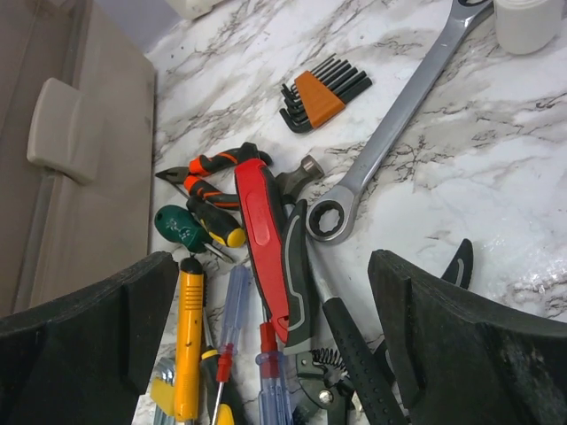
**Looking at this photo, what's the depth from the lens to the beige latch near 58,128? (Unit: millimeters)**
295 millimeters.

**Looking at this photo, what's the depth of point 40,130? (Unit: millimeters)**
282 millimeters.

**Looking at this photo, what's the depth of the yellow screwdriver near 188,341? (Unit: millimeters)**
269 millimeters.

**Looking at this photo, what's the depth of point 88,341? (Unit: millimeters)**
84 millimeters.

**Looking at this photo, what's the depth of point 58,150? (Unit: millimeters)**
288 millimeters.

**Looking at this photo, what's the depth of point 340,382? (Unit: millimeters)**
218 millimeters.

